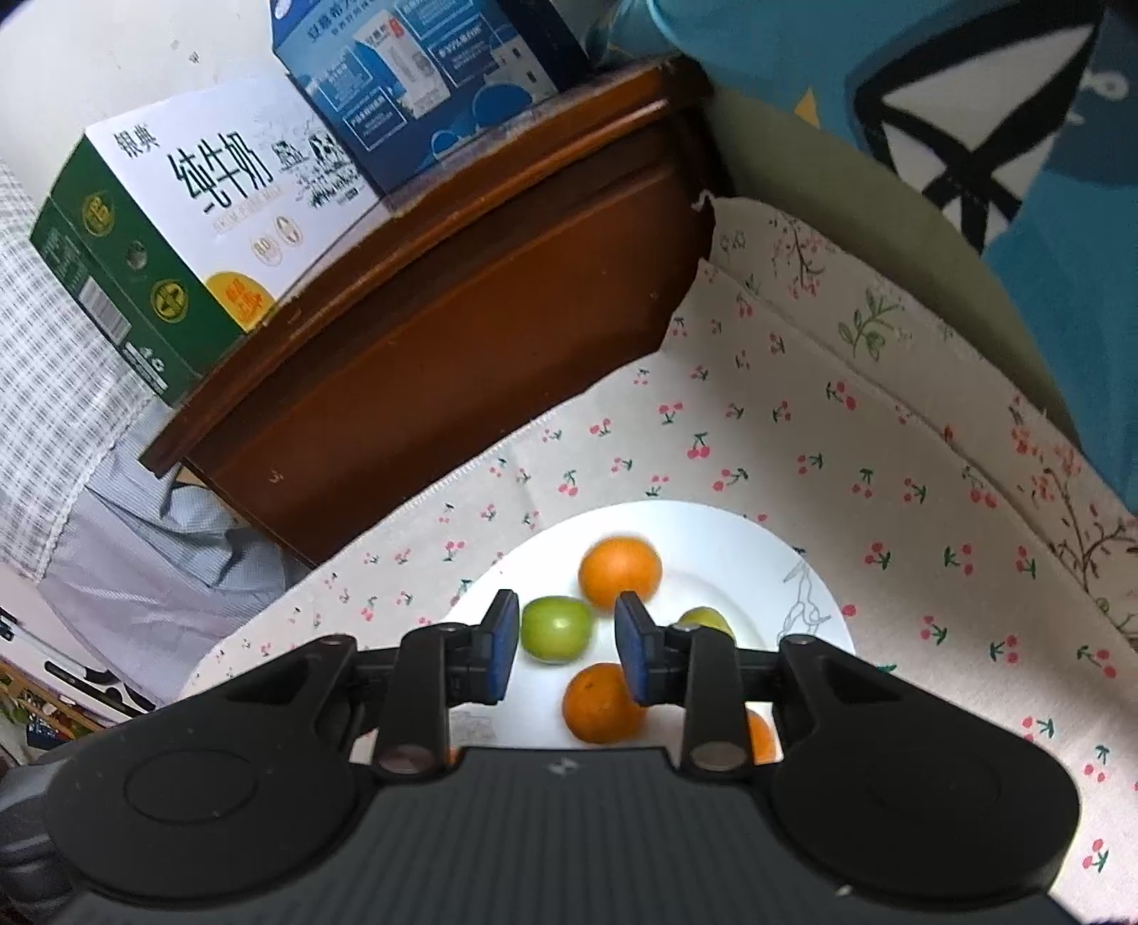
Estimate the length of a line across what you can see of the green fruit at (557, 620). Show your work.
Physical size ≈ 2.8 cm
Edge pixels: (552, 662), (560, 596)
Size in the image = √((560 - 552)² + (662 - 596)²) = 66 px
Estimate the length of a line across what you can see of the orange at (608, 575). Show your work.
Physical size ≈ 3.5 cm
Edge pixels: (579, 585), (658, 559)
Size in the image = √((658 - 579)² + (585 - 559)²) = 83 px
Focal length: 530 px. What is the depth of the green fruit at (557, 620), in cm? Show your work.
Distance from the camera = focal length × physical size / size in the image = 530 × 2.8 / 66 = 22.5 cm
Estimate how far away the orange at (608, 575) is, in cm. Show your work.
Distance from the camera = focal length × physical size / size in the image = 530 × 3.5 / 83 = 22.3 cm
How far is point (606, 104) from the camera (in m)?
0.226
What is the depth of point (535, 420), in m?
0.346
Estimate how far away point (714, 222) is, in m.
0.287
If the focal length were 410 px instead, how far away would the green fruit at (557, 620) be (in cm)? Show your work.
Distance from the camera = focal length × physical size / size in the image = 410 × 2.8 / 66 = 17.4 cm
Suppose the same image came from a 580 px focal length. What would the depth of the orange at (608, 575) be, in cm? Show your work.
Distance from the camera = focal length × physical size / size in the image = 580 × 3.5 / 83 = 24.5 cm
